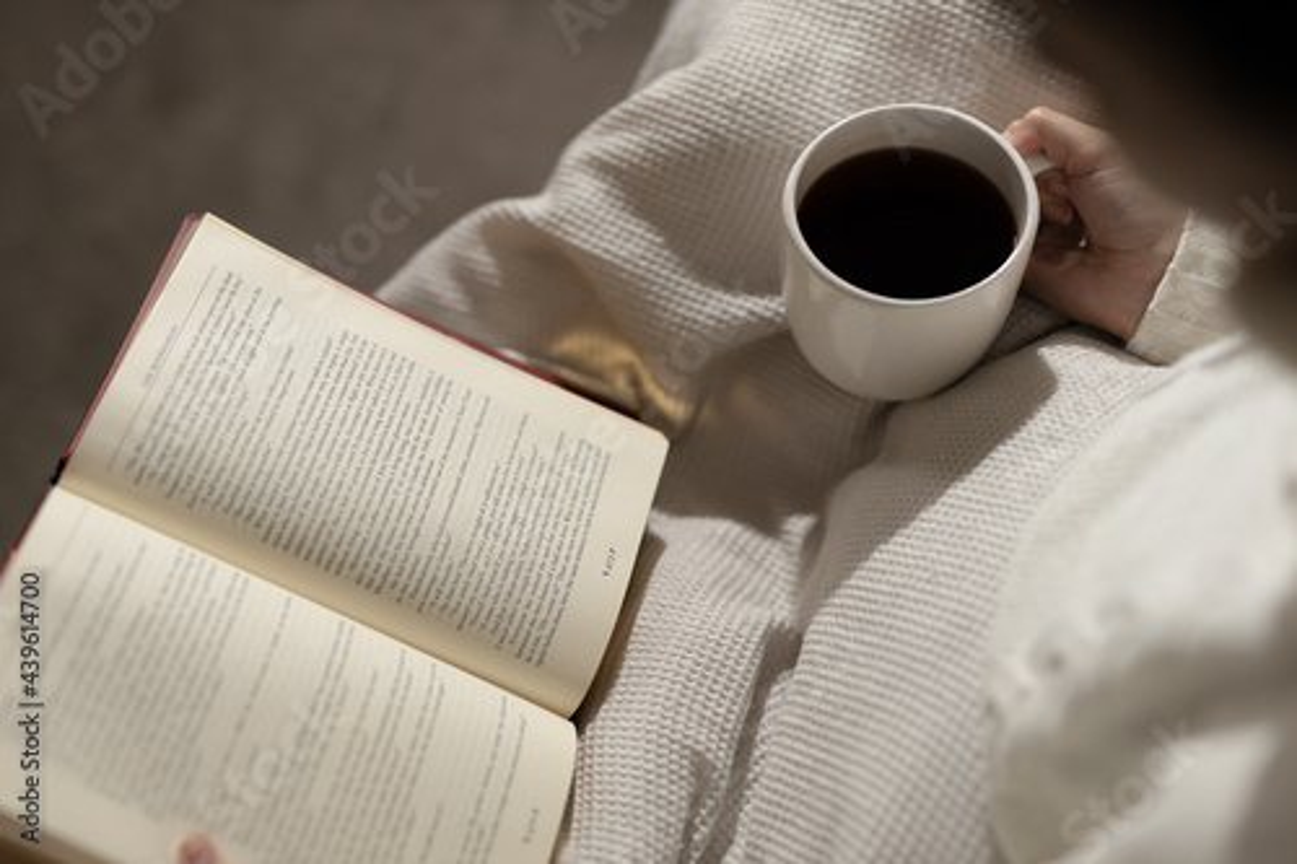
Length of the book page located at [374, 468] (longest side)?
19.3 centimeters
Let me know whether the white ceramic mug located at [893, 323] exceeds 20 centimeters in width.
nope
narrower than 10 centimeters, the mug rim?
yep
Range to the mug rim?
65.9 centimeters
